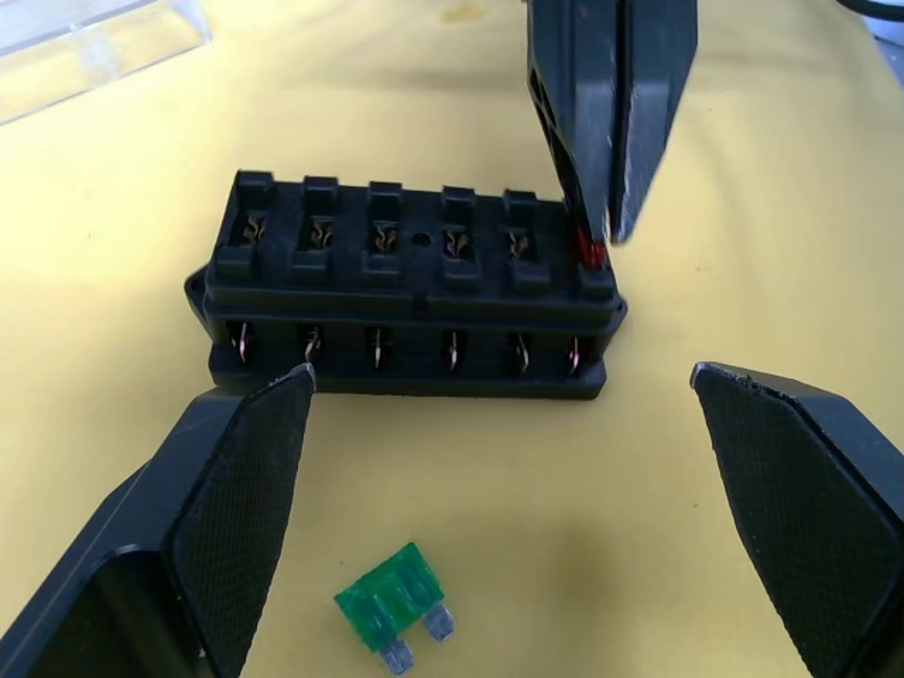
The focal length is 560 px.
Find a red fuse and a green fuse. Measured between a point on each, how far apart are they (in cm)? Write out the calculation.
Red fuse: pixel (589, 254), depth: about 12.2 cm
Green fuse: pixel (393, 615), depth: about 10.4 cm
Gap across the image: about 8.2 cm
Depth gap = 12.2 - 10.4 = 1.8 cm
Distance = sqrt(gap across the image^2 + depth gap^2) = sqrt(8.2^2 + 1.8^2) = 8.4 cm
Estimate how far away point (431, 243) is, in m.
0.130
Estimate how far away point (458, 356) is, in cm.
13.2
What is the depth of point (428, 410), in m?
0.136
